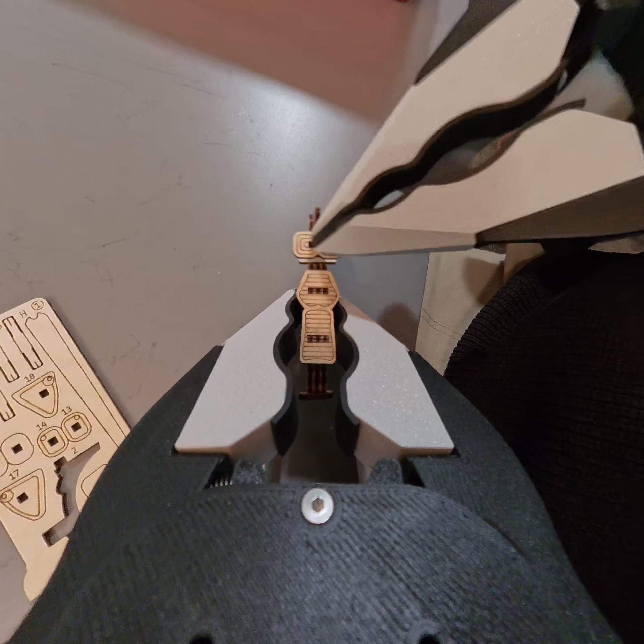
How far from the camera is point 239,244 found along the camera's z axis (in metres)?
0.16

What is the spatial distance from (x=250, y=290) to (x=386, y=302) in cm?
8.3

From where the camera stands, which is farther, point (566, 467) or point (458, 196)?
point (566, 467)

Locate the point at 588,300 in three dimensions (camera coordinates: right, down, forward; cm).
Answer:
(17.2, -1.4, 17.5)

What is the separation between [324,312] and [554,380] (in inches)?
5.77

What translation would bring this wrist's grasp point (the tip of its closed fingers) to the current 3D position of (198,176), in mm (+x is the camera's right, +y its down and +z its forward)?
(-74, -73, 10)

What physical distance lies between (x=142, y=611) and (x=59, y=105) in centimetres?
23.7

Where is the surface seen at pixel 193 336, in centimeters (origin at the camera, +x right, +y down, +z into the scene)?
(-6.8, 0.7, 14.2)

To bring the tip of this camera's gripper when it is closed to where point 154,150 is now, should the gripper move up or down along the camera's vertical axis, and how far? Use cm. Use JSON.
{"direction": "up", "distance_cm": 8.7}

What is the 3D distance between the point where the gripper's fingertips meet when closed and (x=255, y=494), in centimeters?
11.2

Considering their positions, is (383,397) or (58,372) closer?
(383,397)

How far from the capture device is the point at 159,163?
159 millimetres

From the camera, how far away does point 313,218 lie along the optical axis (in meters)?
0.14

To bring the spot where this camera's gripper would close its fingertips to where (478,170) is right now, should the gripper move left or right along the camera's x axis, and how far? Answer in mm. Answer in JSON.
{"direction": "right", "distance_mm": 49}

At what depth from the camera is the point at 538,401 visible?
0.528ft

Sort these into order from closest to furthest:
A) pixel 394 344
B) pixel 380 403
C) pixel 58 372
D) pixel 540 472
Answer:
pixel 380 403 → pixel 394 344 → pixel 58 372 → pixel 540 472

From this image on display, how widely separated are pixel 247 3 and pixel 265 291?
0.22 m

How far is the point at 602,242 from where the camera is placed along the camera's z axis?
0.690 ft

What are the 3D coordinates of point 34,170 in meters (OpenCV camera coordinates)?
(-0.153, -0.081, 0.144)

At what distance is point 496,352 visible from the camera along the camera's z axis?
0.20m

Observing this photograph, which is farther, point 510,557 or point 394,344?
point 394,344

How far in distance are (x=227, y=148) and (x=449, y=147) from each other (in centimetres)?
13.6

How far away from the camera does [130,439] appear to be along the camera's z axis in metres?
0.07

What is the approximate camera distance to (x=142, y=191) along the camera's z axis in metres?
0.15

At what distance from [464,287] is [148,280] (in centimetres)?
27.1

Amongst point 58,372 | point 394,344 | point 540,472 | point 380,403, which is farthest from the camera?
point 540,472

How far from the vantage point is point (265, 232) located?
0.16 metres
